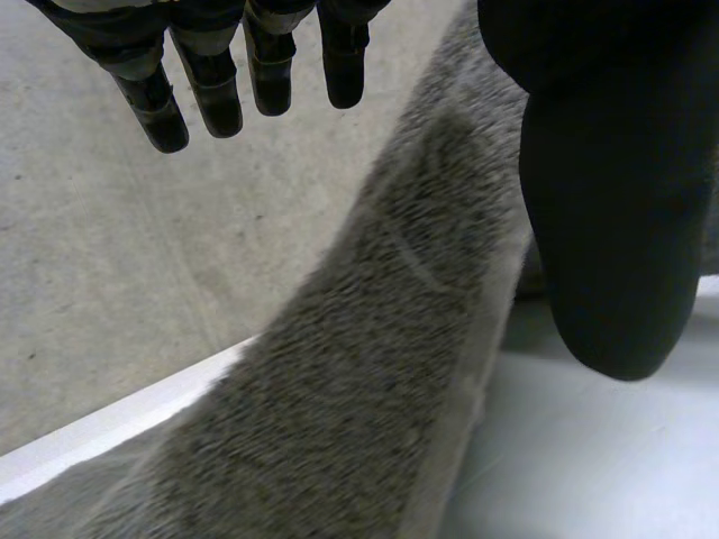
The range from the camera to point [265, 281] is 69.4 cm.
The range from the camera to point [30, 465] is 49.1 cm.
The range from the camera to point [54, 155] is 57.6 cm.
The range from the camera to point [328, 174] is 74.8 cm.
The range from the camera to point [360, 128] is 77.7 cm.
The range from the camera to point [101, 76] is 60.3 cm.
